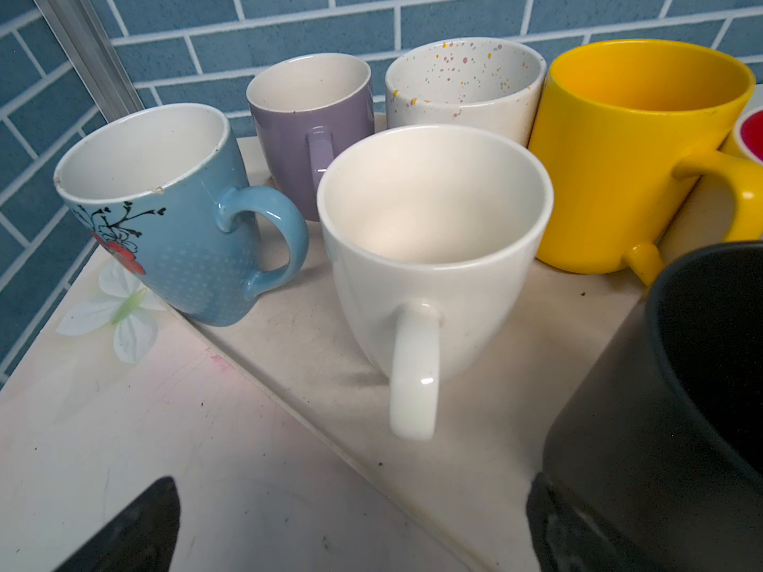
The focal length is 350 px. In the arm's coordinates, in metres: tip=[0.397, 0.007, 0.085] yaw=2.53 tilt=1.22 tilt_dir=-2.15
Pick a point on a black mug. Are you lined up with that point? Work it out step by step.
Black mug: pixel (707, 447)
Spot straight below the gripper: (371, 536)
Offset right in the picture: about 0.075 m
Offset up in the picture: about -0.002 m
Picture right, in the arm's axes = (cos(yaw), sin(yaw)) = (cos(2.53), sin(2.53)) = (-0.819, 0.574)
Picture up, in the arm's axes = (-sin(yaw), cos(yaw)) = (-0.574, -0.819)
Move = offset right * picture right + offset up * picture up = 0.075 * (-0.819, 0.574) + (-0.002) * (-0.574, -0.819) = (-0.060, 0.045) m
Target = tip + move = (0.397, 0.007) + (-0.060, 0.045) = (0.337, 0.052) m
Length of the move = sqrt((-0.060)^2 + 0.045^2) = 0.075 m
Lined up (within 0.02 m)? 0.075 >= 0.02, so no
